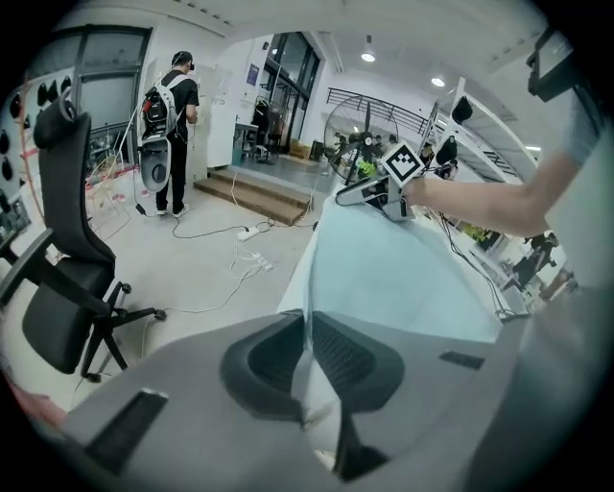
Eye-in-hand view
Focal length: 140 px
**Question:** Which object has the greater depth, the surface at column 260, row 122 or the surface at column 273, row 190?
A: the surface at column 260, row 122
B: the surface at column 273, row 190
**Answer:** A

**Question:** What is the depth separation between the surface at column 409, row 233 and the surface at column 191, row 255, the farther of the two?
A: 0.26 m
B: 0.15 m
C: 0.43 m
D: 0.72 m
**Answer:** D

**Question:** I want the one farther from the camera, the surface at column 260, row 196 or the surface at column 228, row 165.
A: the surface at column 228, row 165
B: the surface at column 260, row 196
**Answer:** A

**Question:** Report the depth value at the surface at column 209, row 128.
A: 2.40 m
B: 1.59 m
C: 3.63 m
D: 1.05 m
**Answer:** B

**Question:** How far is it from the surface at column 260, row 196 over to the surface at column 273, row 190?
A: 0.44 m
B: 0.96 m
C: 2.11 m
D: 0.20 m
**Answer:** D

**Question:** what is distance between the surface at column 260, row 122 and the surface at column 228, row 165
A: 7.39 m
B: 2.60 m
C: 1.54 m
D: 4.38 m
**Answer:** C

